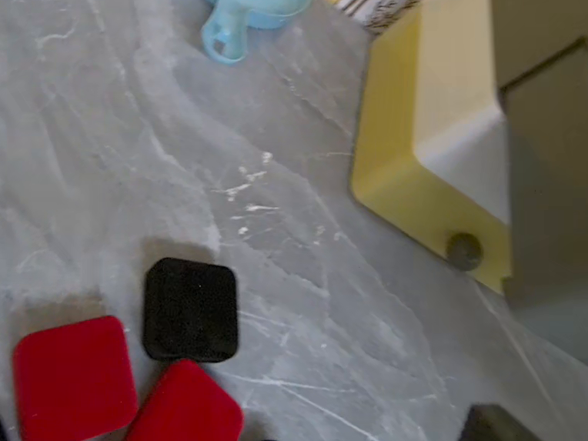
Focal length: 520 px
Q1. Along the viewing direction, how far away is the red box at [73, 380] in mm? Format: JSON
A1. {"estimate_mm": 265}

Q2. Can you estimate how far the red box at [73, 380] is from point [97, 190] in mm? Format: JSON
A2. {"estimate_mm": 114}

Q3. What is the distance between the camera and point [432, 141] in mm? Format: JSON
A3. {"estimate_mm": 404}

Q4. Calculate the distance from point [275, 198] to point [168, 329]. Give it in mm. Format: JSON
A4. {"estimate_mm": 147}

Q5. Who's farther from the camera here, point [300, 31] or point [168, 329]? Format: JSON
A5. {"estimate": "point [300, 31]"}

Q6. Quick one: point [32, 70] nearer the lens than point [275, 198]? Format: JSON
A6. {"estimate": true}

